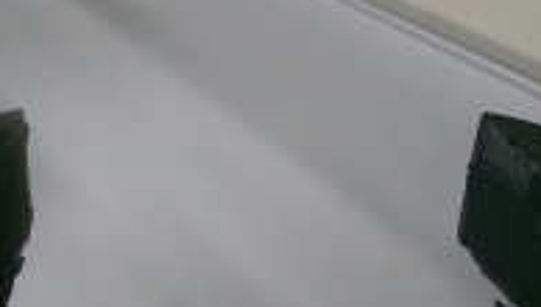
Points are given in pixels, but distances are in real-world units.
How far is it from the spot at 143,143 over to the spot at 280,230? 6.9 cm
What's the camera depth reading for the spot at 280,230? 21.2 cm
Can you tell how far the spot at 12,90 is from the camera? 26.9 cm
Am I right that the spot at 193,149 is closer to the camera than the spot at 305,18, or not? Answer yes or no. yes
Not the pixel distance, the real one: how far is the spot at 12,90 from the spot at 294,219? 14.8 cm
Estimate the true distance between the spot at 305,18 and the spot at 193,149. 8.9 cm
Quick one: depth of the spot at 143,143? 24.2 cm
